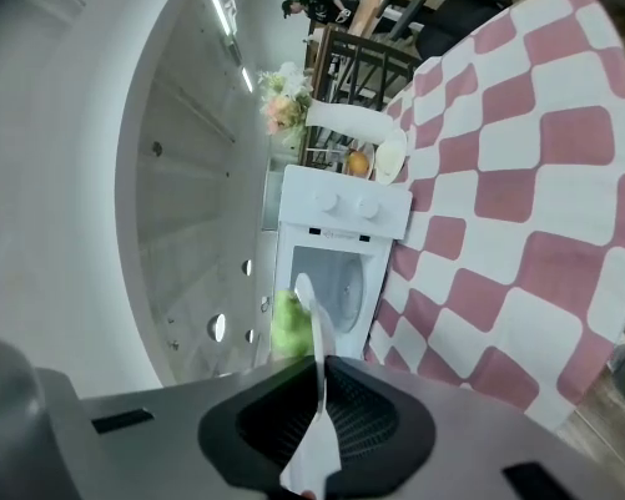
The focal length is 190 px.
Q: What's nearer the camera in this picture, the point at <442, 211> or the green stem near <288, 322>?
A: The green stem near <288, 322>.
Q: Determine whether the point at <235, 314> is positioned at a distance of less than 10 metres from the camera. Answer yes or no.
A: Yes.
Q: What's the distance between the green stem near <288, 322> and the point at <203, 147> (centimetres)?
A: Approximately 469.5 centimetres.
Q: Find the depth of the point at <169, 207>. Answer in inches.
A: Approximately 112.1 inches.
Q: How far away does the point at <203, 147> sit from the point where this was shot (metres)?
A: Approximately 3.531 metres.
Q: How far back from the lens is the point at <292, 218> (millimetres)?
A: Approximately 318 millimetres.
